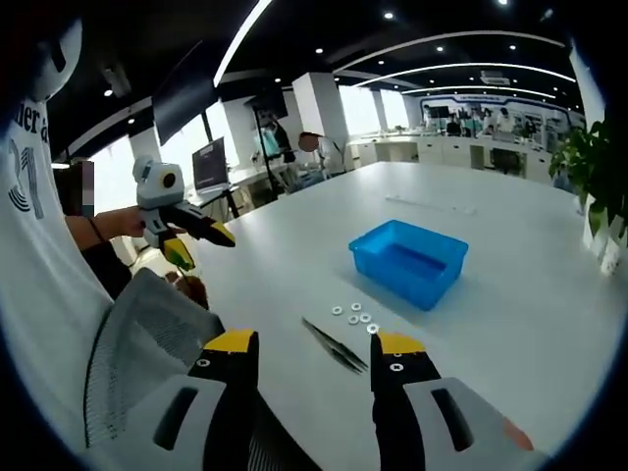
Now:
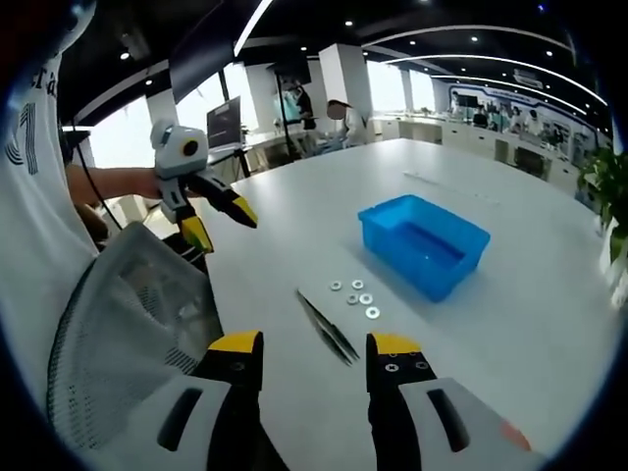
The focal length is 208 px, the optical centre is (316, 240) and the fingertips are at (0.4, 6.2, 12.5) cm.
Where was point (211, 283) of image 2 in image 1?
[220, 320]
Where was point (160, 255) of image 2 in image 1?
[170, 299]
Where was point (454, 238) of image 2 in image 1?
[436, 252]
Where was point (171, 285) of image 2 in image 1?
[185, 327]
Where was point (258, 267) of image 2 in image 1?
[263, 302]
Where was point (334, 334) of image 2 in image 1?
[342, 351]
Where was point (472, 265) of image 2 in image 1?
[455, 273]
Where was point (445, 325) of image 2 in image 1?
[439, 330]
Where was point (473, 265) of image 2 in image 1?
[456, 273]
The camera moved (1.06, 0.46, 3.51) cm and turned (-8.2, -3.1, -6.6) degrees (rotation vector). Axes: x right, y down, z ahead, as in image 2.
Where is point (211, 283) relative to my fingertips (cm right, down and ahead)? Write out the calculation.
Same point in image 1: (220, 320)
Lens distortion: too large to triangulate
Depth by eye ≈ 29.5 cm
Right of the camera ≈ -16.6 cm
Down from the camera ≈ 6.8 cm
Offset = (right, down, depth) - fingertips = (-16.6, 6.8, 29.5) - (0.4, 6.2, 12.5) = (-17.0, 0.6, 17.0) cm
Between the fingers? no
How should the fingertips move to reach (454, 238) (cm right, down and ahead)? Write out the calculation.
Same point in image 1: (436, 252)
Lens distortion: too large to triangulate
Depth by eye ≈ 26.5 cm
Right of the camera ≈ 21.0 cm
Down from the camera ≈ -0.2 cm
Offset = (right, down, depth) - fingertips = (21.0, -0.2, 26.5) - (0.4, 6.2, 12.5) = (20.6, -6.4, 14.0) cm
Between the fingers? no
